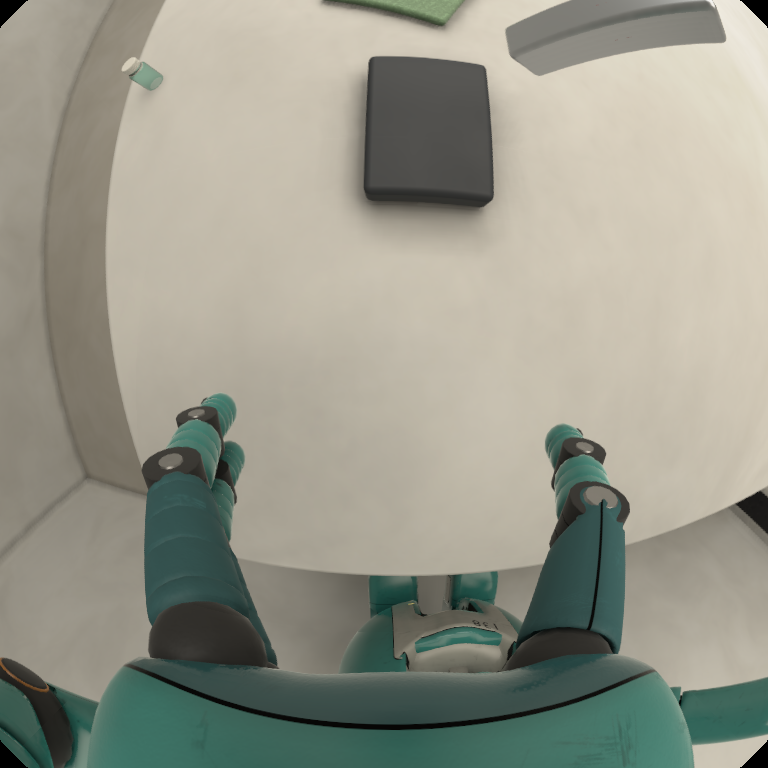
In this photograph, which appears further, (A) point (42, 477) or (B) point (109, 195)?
(A) point (42, 477)

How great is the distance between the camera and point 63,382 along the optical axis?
107.0cm

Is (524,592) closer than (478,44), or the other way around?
(478,44)

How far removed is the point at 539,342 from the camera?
26.3cm

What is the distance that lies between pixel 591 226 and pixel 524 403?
185 mm

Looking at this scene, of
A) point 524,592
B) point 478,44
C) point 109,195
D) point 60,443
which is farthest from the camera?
point 60,443

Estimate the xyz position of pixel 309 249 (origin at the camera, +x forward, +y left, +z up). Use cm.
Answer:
(24.3, 6.2, 11.2)

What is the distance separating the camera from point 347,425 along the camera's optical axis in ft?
0.957

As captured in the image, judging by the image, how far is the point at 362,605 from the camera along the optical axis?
2.849ft

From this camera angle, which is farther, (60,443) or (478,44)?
(60,443)

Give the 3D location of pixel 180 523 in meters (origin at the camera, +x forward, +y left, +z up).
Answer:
(0.047, 0.038, -0.026)

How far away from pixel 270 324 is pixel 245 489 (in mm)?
190

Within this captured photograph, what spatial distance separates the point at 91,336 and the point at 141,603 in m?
1.146

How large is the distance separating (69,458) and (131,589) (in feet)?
3.333

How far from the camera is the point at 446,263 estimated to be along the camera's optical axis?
24.4 cm

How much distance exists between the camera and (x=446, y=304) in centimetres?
25.5

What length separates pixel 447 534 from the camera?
0.334 meters

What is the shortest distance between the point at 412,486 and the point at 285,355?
0.180 meters

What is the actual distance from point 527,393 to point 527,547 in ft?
0.723

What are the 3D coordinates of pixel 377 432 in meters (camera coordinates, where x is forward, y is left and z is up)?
(0.293, 0.006, -0.045)

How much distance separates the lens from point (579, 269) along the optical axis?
0.240m

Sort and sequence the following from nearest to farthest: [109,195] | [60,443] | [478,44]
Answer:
[478,44]
[109,195]
[60,443]

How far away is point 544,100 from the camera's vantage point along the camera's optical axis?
0.611 ft
